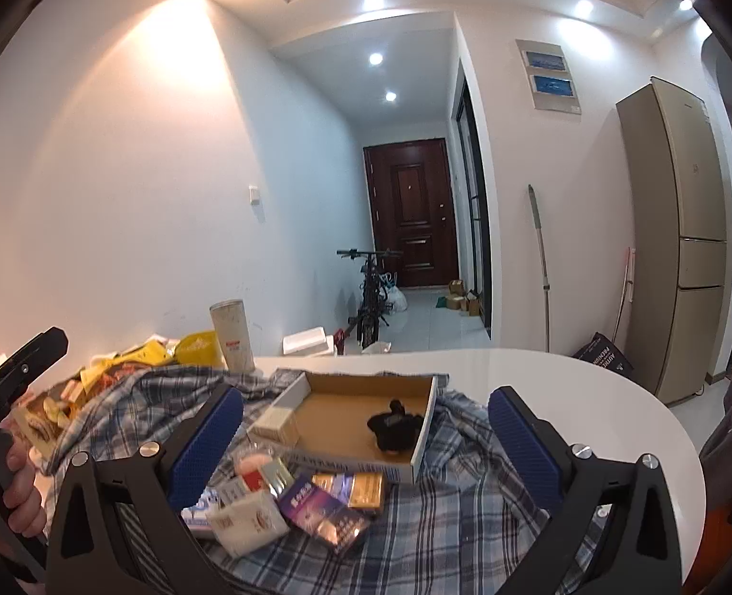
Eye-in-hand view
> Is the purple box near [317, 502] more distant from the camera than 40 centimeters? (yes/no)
No
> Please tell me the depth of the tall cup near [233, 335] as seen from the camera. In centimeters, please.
It's about 59.9 centimeters away.
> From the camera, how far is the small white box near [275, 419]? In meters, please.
Estimated at 0.369 meters.
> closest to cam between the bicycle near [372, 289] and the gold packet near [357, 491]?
The gold packet, it seems.
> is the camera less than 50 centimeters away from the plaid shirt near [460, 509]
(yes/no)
Yes
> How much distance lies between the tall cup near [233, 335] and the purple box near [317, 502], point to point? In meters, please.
I get 0.451 meters.
